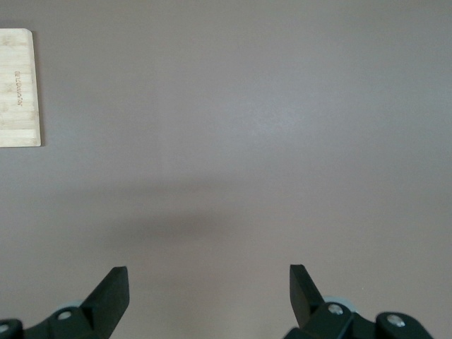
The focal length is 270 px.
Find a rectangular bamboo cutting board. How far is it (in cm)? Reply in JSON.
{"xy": [19, 112], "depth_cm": 57.1}
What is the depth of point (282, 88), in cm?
57.8
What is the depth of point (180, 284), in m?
0.62
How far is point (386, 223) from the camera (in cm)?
60.2
